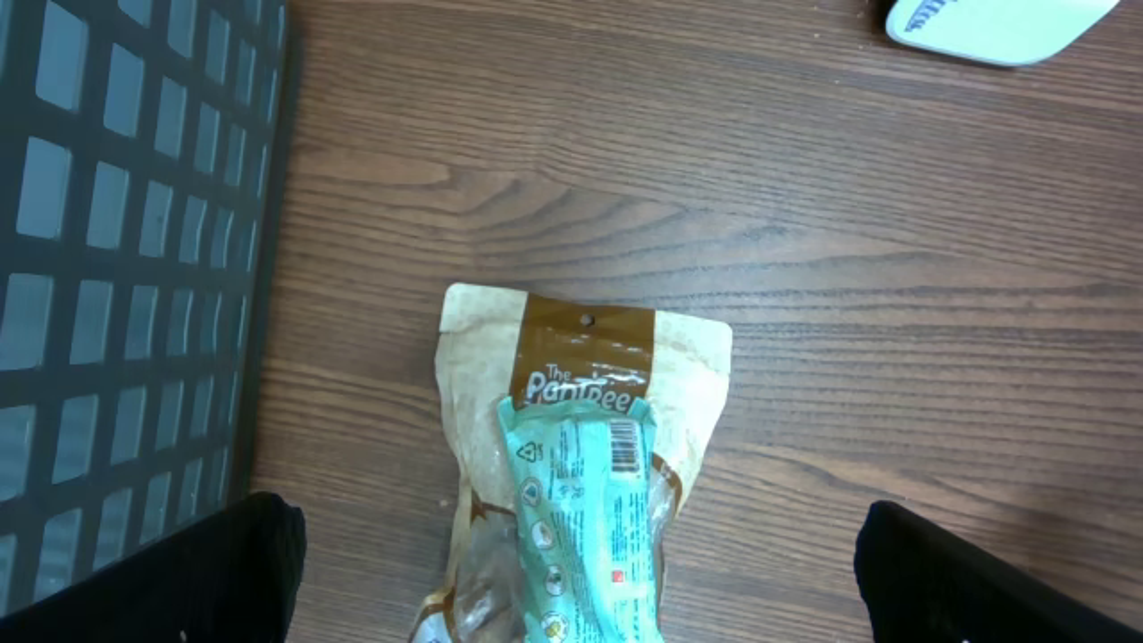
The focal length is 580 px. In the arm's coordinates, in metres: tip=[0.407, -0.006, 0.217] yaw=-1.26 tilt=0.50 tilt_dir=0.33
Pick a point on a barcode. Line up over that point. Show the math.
Barcode: at (625, 427)
Spot straight below the gripper: (573, 409)
Error right in the image ~ 0.025 m
Error up in the image ~ -0.008 m
Image right, in the arm's axes = (cos(yaw), sin(yaw)) = (cos(-1.26), sin(-1.26)) = (0.306, -0.952)
Image up, in the arm's axes = (-sin(yaw), cos(yaw)) = (0.952, 0.306)
Move = error right * image right + error up * image up = 0.025 * (0.306, -0.952) + (-0.008) * (0.952, 0.306) = (0.000, -0.026) m
Target = tip + move = (0.407, -0.006) + (0.000, -0.026) = (0.407, -0.032) m
Distance to move = sqrt(0.000**2 + (-0.026)**2) = 0.026 m
Lined up before the move (within 0.02 m)? 0.026 >= 0.02, so no
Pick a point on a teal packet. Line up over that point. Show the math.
Teal packet: at (577, 443)
Spot straight below the gripper: (573, 409)
Error right in the image ~ 0.002 m
Error up in the image ~ -0.014 m
Image right, in the arm's axes = (cos(yaw), sin(yaw)) = (cos(-1.26), sin(-1.26)) = (0.306, -0.952)
Image up, in the arm's axes = (-sin(yaw), cos(yaw)) = (0.952, 0.306)
Move = error right * image right + error up * image up = 0.002 * (0.306, -0.952) + (-0.014) * (0.952, 0.306) = (-0.013, -0.006) m
Target = tip + move = (0.407, -0.006) + (-0.013, -0.006) = (0.394, -0.012) m
Distance to move = sqrt((-0.013)**2 + (-0.006)**2) = 0.014 m
Lined up before the move (within 0.02 m)? 0.014 < 0.02, so yes
